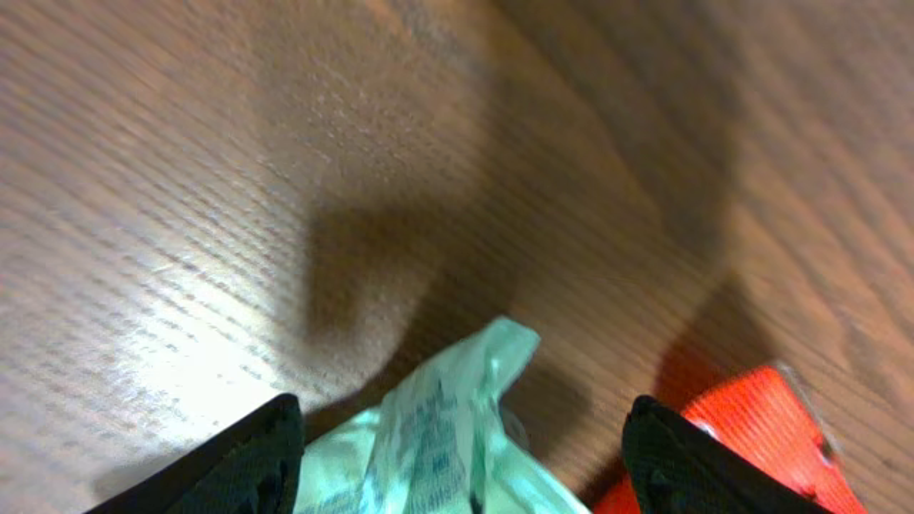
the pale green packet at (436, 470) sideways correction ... left: 4 millimeters
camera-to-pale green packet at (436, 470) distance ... 103 millimeters
